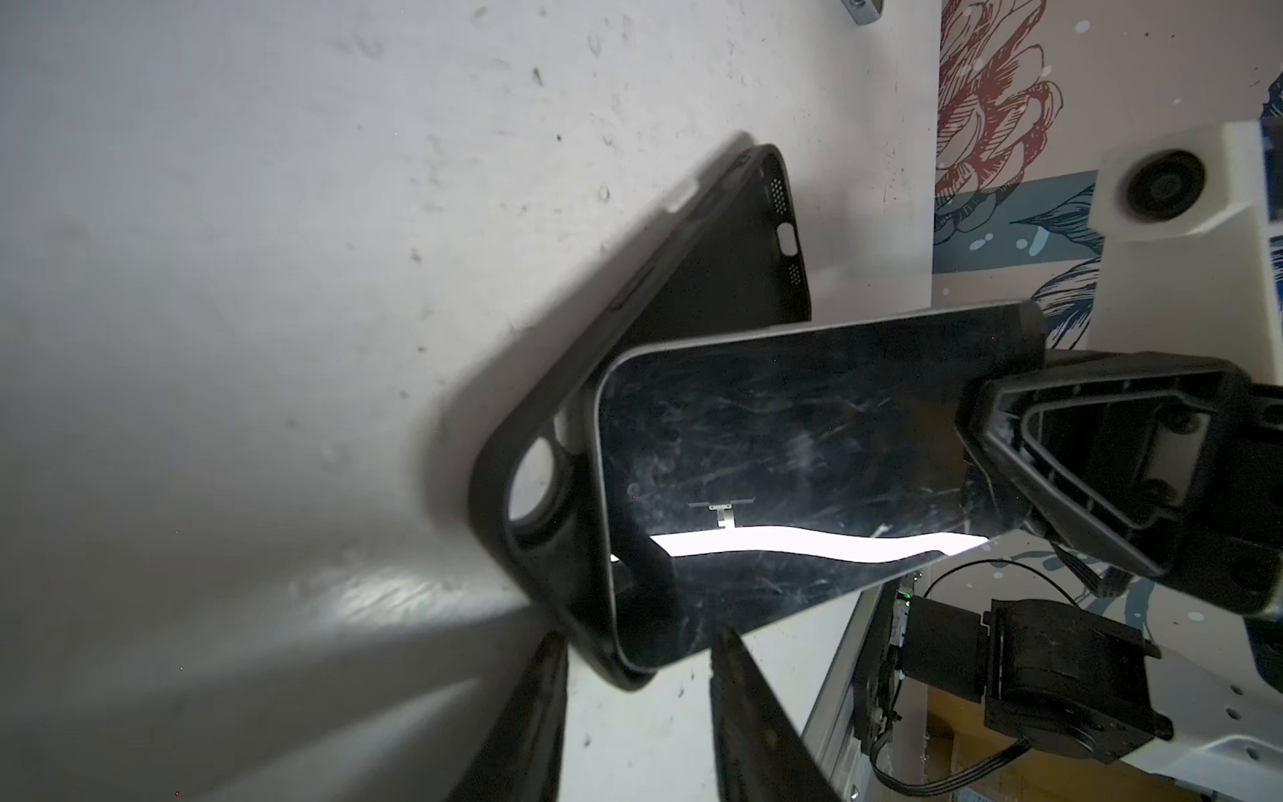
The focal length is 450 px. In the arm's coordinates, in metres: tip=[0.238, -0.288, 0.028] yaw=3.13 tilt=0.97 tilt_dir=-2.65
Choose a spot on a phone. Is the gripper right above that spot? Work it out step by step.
Phone: pixel (799, 452)
Spot straight below the gripper: (612, 641)
Error right in the picture ≈ 0.045 m
Error up in the picture ≈ 0.035 m
Picture right, in the arm's axes = (cos(yaw), sin(yaw)) = (cos(3.13), sin(3.13)) = (-1.000, 0.012)
Picture up, in the arm's axes = (-sin(yaw), cos(yaw)) = (-0.012, -1.000)
Move = error right * picture right + error up * picture up = 0.045 * (-1.000, 0.012) + 0.035 * (-0.012, -1.000) = (-0.045, -0.034) m
New position = tip + move = (0.238, -0.288) + (-0.045, -0.034) = (0.193, -0.322) m
Distance to move = sqrt((-0.045)^2 + (-0.034)^2) = 0.056 m
Lined up (within 0.02 m)? 0.056 >= 0.02, so no
